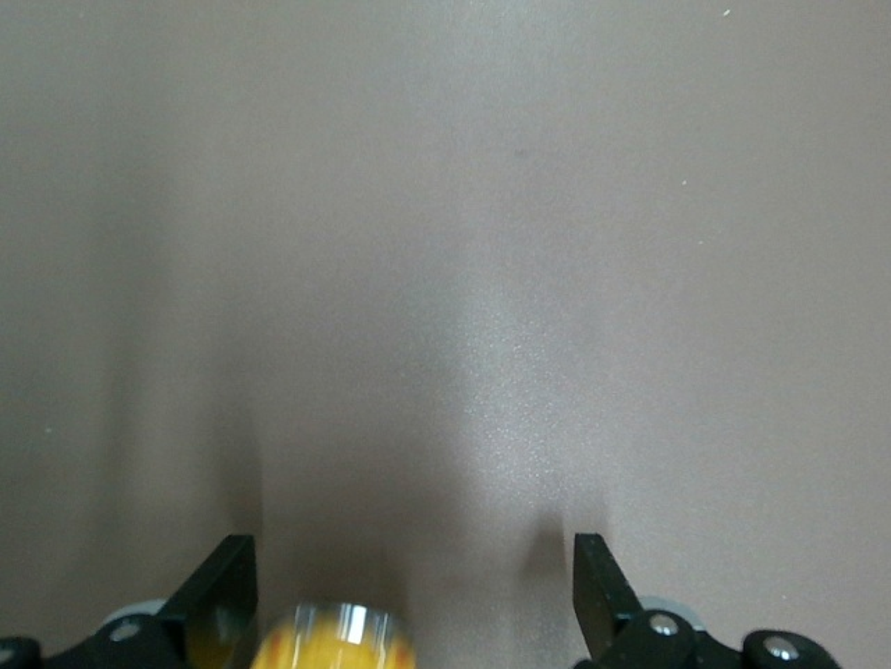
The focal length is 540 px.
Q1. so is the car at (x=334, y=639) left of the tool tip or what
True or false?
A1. True.

